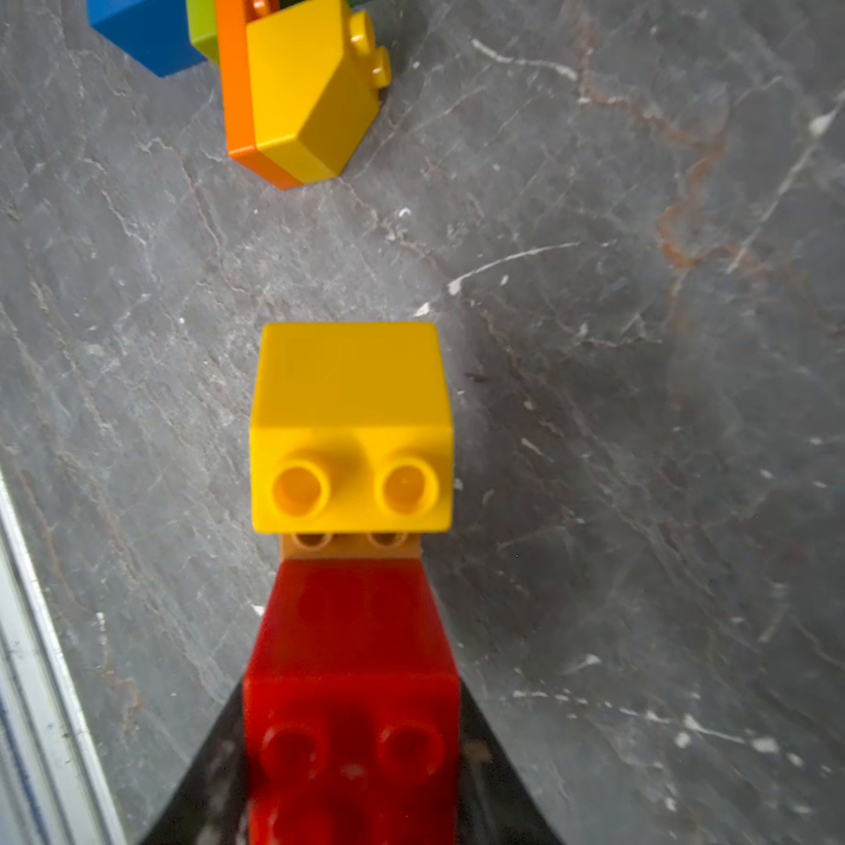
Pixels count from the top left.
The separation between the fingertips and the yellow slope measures 5 cm.
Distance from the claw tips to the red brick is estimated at 3 cm.
